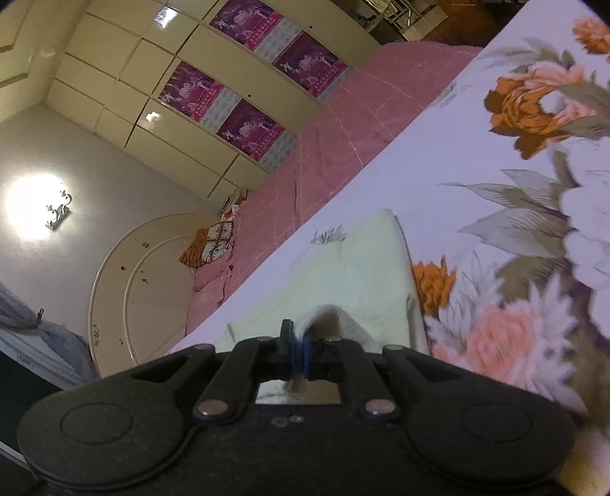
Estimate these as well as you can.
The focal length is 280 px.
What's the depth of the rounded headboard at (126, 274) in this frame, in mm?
Maybe 1430 mm.

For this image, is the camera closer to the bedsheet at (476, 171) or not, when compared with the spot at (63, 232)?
Yes

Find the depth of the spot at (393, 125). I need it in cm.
Looks like 82 cm.

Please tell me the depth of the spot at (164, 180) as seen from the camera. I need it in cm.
About 227 cm from the camera.

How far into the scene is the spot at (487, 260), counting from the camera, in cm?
16 cm, roughly.

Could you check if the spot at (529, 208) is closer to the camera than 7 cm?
No

